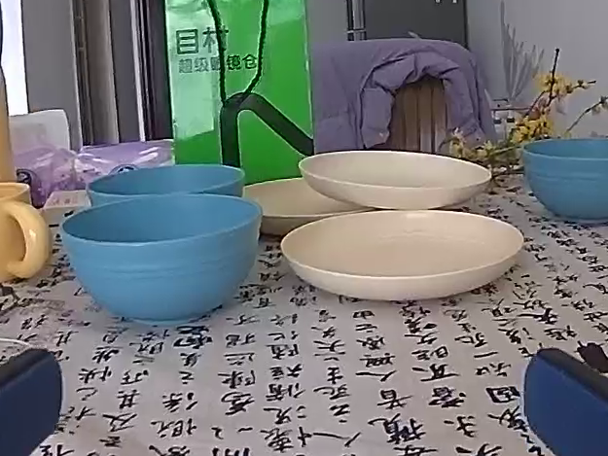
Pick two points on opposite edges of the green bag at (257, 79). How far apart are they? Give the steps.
True size ~ 16.9 cm
Edge pixels: (169, 85), (310, 76)
Size in the image = sqrt((310 - 169)**2 + (85 - 76)**2) = 141 px
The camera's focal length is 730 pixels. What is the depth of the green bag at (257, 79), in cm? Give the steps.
Depth = focal length * true size / size in the image = 730 * 16.9 / 141 = 87.5 cm
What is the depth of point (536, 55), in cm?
242.8
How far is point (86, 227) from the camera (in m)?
0.541
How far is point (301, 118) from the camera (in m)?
0.870
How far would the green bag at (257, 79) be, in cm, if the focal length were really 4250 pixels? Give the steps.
Depth = focal length * true size / size in the image = 4250 * 16.9 / 141 = 509.4 cm
